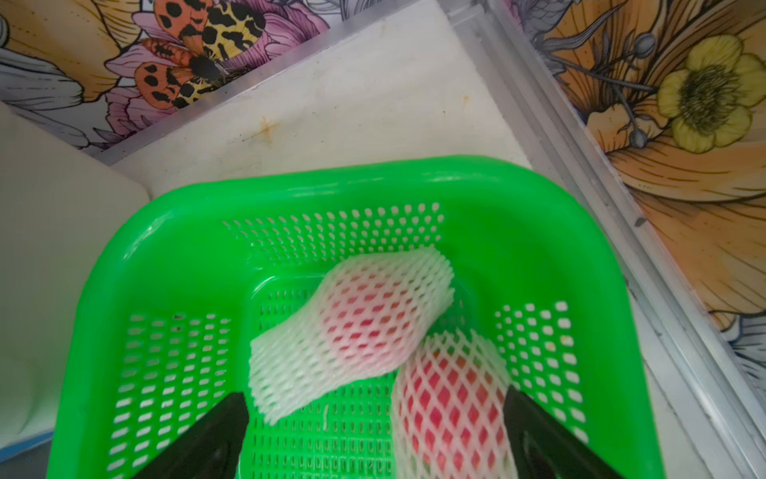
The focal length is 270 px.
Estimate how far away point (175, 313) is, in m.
0.184
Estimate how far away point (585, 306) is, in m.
0.119
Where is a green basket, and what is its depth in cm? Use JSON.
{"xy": [518, 195], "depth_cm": 12.6}
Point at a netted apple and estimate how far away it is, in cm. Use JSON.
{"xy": [364, 319], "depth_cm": 14.6}
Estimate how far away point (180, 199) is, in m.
0.155
